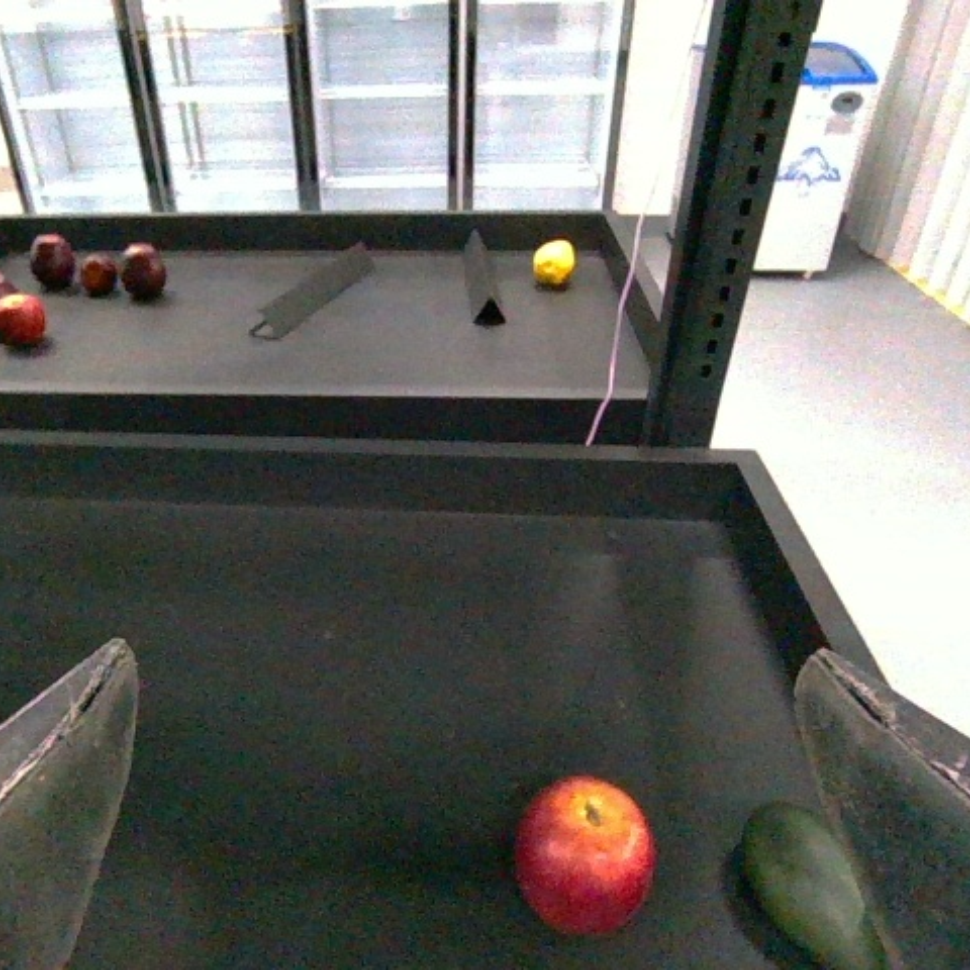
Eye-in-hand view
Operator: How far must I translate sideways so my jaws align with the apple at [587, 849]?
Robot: I'd say 9.6 cm right.
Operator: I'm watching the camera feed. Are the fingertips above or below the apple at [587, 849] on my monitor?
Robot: The fingertips appear above the apple at [587, 849] in the photo.
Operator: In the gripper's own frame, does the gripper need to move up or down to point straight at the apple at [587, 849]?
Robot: You'd move down.
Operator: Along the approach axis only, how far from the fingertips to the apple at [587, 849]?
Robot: Close to 21.2 cm.
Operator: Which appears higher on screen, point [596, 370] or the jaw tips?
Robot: Point [596, 370] is higher in the image.
